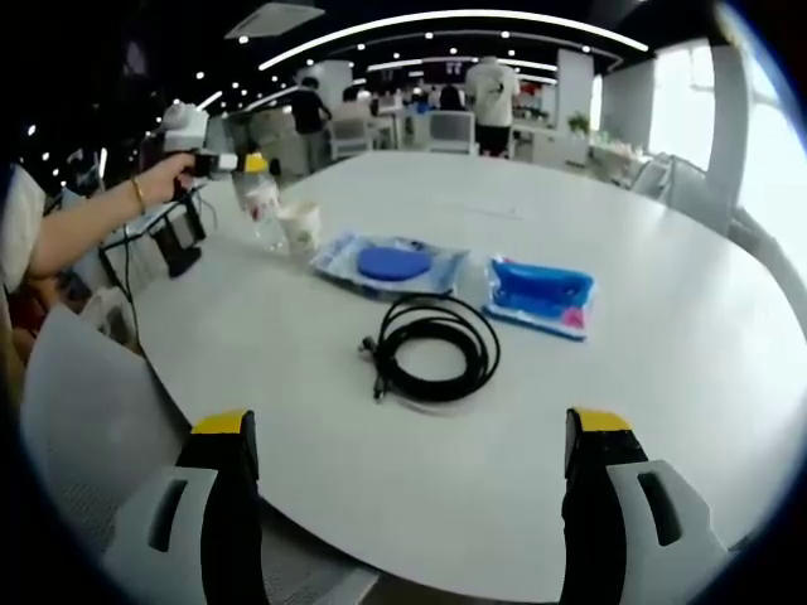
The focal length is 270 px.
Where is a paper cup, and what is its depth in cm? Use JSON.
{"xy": [299, 228], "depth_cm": 37.7}
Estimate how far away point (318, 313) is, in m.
0.312
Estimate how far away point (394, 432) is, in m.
0.199
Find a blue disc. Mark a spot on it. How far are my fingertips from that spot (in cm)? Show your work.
Where the fingertips would meet: at (431, 406), depth: about 12.8 cm
Blue disc: at (391, 266), depth: about 35.6 cm
Ahead = object depth - fingertip depth = 35.6 - 12.8 = 22.8 cm
Right of the fingertips: about -3.4 cm
Down from the fingertips: about -9.7 cm
Total distance = sqrt(ahead^2 + right^2 + down^2) = sqrt(22.8^2 + (-3.4)^2 + (-9.7)^2) = 25.0 cm
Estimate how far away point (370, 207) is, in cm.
56.1
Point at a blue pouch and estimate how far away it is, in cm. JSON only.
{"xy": [542, 293], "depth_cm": 28.7}
